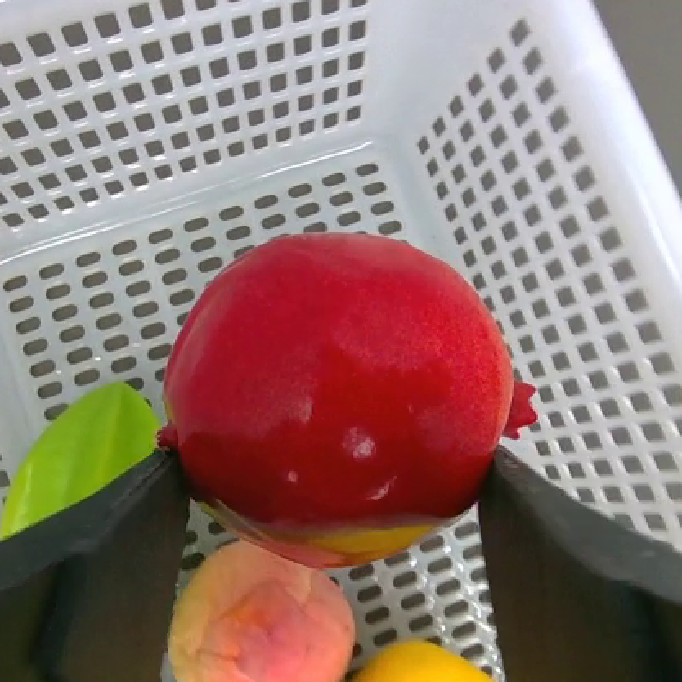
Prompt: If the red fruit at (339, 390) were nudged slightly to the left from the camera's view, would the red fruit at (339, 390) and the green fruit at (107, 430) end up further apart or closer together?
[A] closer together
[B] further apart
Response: [A] closer together

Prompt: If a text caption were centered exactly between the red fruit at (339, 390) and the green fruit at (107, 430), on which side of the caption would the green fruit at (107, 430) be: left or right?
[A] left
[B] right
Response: [A] left

